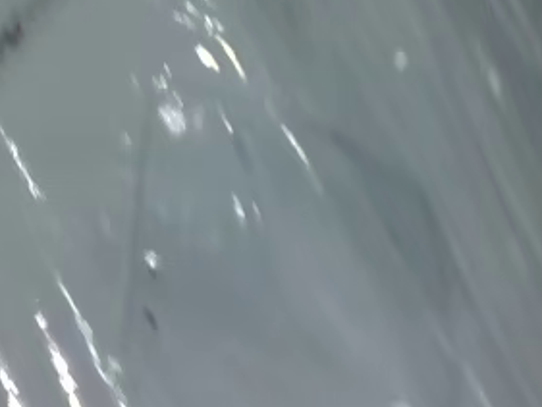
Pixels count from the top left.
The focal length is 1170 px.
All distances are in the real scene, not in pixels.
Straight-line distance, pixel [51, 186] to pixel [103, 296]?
Roughly 2.5 cm
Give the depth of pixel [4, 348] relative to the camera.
Roughly 24.4 cm
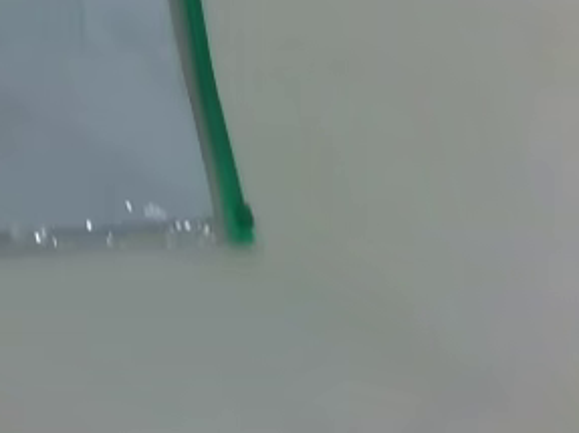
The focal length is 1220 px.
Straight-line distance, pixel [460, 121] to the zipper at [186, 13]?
Roughly 14.3 cm
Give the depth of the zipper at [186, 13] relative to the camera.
Roughly 60.0 cm
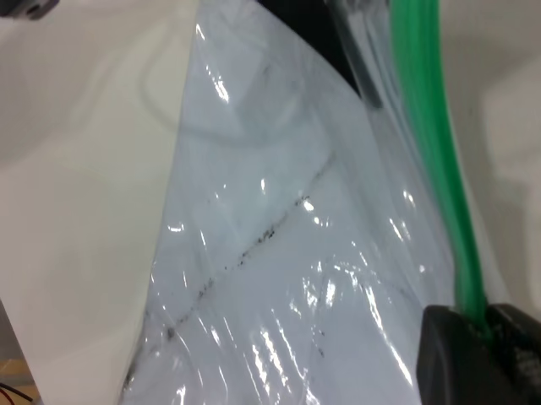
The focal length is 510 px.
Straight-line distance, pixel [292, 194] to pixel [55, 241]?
Roughly 16.5 cm
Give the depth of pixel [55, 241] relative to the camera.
Roughly 33.7 cm
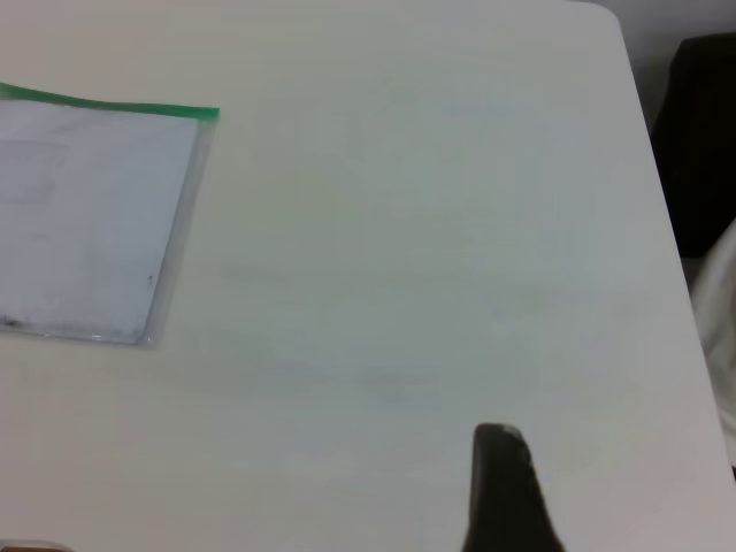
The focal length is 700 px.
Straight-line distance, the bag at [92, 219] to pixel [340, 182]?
Roughly 20.2 cm
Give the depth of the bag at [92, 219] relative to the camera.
Roughly 55.6 cm
